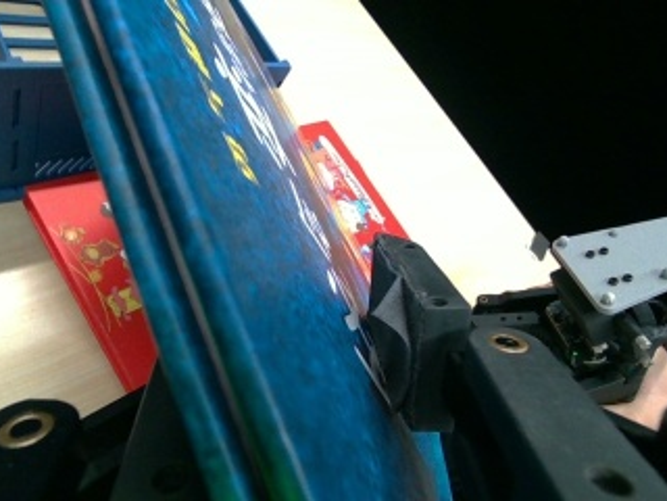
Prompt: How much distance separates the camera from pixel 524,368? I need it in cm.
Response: 6.9

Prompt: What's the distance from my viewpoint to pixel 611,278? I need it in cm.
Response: 26.0

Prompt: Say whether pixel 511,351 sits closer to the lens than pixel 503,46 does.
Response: yes

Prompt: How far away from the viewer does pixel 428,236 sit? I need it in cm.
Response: 45.3

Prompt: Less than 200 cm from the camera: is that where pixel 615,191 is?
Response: yes

